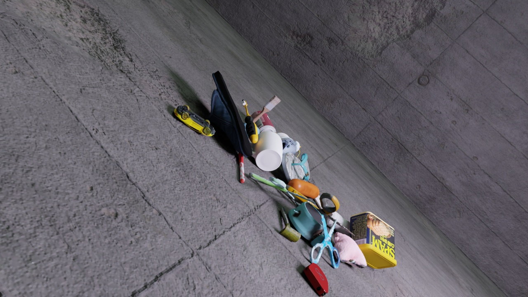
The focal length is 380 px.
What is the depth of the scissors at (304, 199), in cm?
92.6
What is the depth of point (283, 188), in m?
0.86
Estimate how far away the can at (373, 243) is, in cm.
101.4
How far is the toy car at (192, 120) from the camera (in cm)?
87.2
